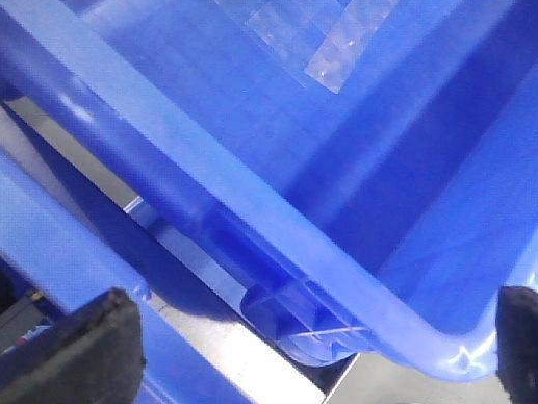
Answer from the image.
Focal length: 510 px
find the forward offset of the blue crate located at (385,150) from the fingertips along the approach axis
271 millimeters.
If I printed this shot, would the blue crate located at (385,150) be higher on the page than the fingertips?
Yes.
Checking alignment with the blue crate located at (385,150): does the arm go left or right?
Right.
